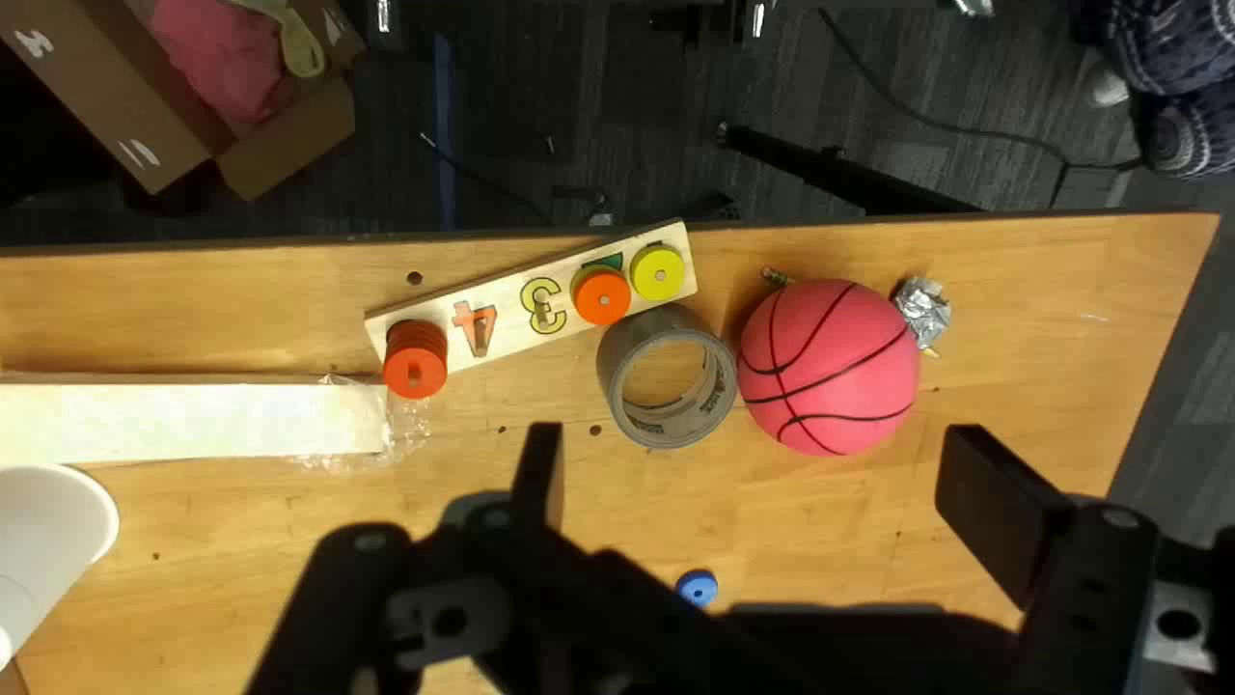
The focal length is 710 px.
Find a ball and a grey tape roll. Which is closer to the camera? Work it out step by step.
Ball: at (830, 346), depth ≈ 43.7 cm
Grey tape roll: at (671, 426), depth ≈ 52.3 cm
Comparison: 43.7 < 52.3
Closer: ball
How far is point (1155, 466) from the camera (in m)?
2.074
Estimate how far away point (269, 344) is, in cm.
44.7
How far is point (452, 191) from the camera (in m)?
1.310
